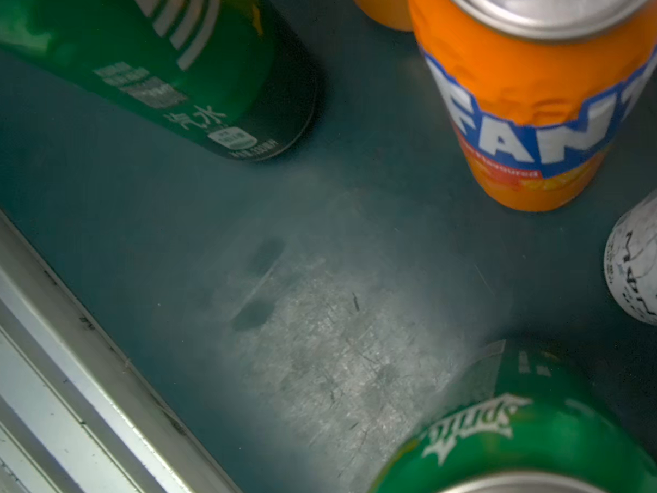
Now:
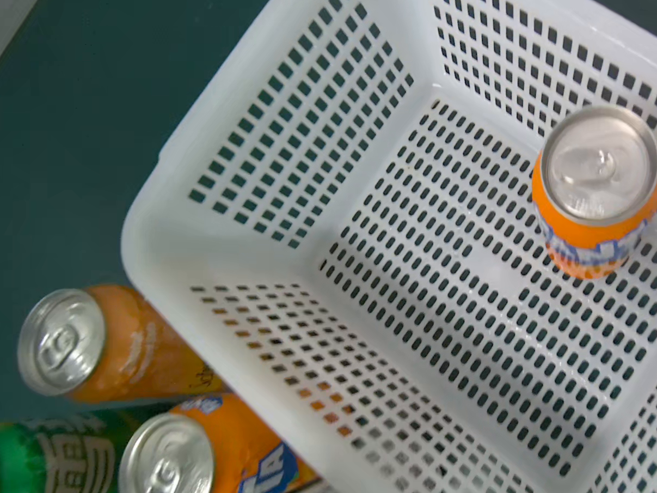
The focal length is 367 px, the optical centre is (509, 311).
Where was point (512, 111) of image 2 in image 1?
out of view
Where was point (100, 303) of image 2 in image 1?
out of view
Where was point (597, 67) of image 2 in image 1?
out of view
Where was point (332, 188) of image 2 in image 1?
out of view
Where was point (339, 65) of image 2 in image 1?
out of view
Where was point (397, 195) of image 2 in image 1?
out of view
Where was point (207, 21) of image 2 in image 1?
out of view
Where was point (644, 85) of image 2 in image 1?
out of view
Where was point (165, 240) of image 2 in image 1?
out of view
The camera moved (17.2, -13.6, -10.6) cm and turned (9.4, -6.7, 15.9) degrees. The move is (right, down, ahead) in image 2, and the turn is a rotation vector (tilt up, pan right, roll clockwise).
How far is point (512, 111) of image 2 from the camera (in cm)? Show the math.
Same point in image 1: out of view, so can't triangulate
Depth by eye ≈ 28.2 cm
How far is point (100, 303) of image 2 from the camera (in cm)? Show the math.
Same point in image 1: out of view, so can't triangulate
Depth by eye ≈ 20.3 cm
